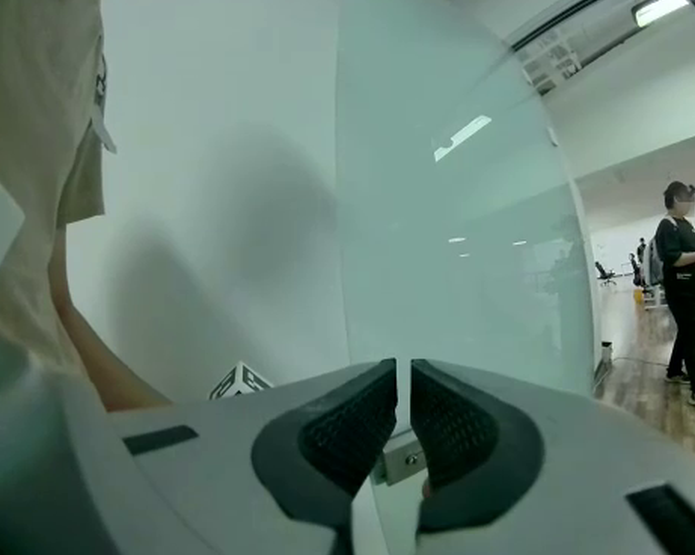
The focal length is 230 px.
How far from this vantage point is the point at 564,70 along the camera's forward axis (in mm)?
1049

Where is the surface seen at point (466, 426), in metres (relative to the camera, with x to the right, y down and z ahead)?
(0.038, 0.053, 0.066)

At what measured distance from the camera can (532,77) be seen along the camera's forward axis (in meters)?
1.283

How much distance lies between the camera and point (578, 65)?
3.055ft

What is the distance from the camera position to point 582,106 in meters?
1.138

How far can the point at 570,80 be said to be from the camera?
112.9 centimetres

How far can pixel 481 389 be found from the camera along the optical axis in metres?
0.069

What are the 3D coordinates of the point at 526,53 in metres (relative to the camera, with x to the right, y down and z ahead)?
(1.484, -1.960, 1.004)

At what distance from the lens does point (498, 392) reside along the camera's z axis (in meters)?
0.065

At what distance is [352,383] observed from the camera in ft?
0.295

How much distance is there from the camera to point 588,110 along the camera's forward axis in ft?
3.613

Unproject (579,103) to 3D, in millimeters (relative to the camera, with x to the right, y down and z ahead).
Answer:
(2353, -1785, 1154)

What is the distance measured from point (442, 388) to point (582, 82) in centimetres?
324.5
